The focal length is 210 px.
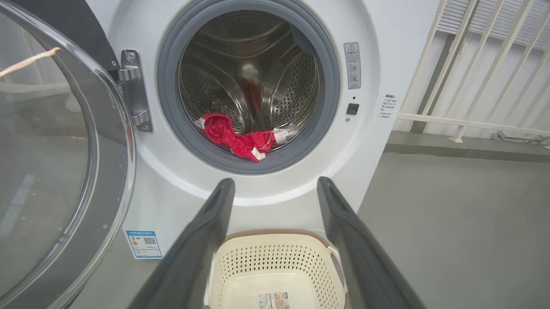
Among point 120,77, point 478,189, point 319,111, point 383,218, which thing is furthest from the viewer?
point 478,189

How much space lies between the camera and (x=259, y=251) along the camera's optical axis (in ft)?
1.841

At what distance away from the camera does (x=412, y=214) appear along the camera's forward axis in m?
0.889

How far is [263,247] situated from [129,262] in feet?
1.112

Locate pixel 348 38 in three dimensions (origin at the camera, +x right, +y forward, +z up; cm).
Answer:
(12.1, 34.2, 20.9)

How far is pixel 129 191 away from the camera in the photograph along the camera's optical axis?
0.279 m

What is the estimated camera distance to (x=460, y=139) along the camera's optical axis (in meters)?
1.403

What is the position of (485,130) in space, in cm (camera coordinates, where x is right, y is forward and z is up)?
(149.4, 142.6, 24.0)

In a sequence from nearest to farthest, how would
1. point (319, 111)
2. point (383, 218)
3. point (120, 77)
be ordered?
point (120, 77) → point (319, 111) → point (383, 218)

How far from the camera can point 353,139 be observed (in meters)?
0.438

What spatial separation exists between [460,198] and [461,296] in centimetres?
66.0

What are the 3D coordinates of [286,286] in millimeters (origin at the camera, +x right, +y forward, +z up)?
(30, 544, -319)

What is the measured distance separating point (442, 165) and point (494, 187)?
12.62 inches

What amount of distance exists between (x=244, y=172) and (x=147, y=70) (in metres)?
0.262

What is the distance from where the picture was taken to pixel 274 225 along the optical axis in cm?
54.4

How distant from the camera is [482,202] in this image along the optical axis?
3.539ft

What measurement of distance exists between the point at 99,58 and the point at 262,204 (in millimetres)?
388

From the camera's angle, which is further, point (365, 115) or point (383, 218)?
point (383, 218)

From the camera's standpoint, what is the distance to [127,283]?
1.541ft

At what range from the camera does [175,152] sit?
425 mm

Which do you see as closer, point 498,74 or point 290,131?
point 290,131

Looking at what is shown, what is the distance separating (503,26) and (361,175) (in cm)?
146.0

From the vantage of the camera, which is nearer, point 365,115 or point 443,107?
point 365,115
